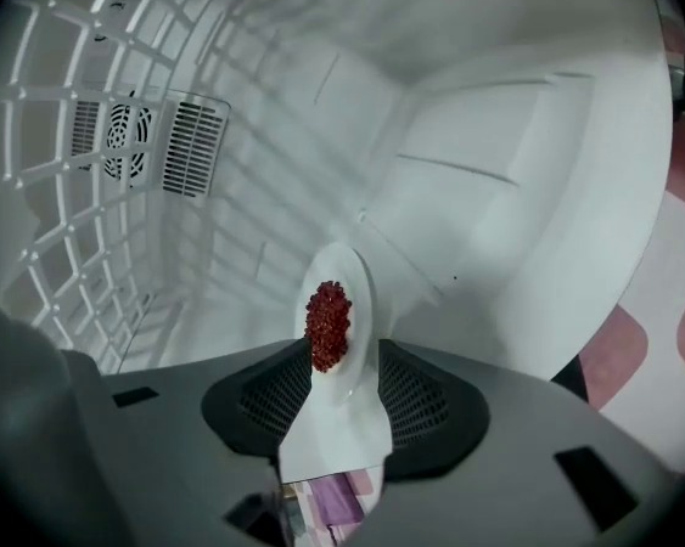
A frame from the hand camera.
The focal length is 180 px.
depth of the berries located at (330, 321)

6.2 in.

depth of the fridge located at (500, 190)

2.5 in.

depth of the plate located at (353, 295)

5.6 in.

